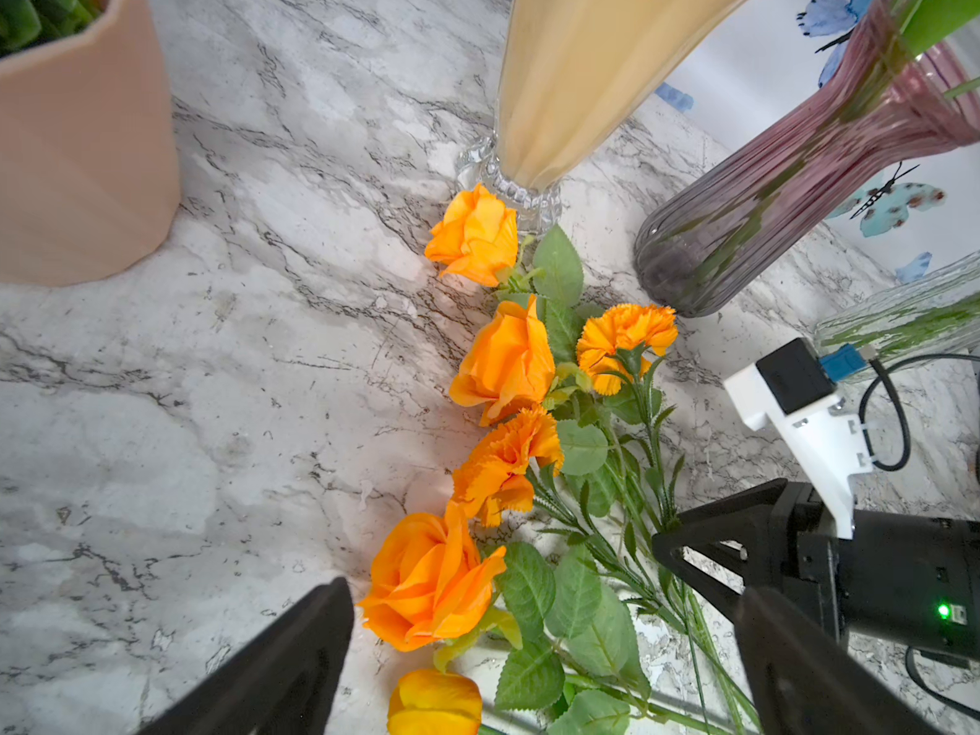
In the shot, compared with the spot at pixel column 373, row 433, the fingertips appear lower.
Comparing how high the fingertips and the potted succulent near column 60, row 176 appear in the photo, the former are lower.
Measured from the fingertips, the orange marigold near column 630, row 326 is 190 millimeters away.
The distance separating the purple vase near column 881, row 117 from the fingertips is 290 millimeters.
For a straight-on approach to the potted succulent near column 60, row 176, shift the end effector 171 millimeters left and 79 millimeters up.
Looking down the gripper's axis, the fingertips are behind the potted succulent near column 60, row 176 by 99 millimeters.
